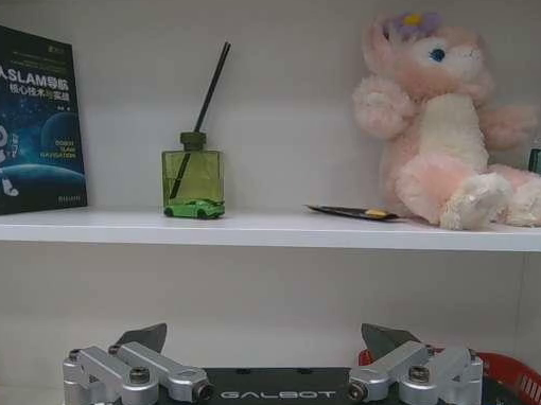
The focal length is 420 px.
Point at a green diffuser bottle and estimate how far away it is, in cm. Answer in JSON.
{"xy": [193, 169], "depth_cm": 63.2}
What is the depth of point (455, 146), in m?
0.484
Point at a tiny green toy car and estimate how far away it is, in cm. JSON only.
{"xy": [203, 209], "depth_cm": 50.6}
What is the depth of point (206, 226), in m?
0.461
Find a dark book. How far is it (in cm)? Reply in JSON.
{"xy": [10, 89], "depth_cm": 56.7}
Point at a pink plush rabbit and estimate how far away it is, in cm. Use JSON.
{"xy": [422, 102], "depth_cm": 51.4}
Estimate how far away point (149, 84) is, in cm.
65.7
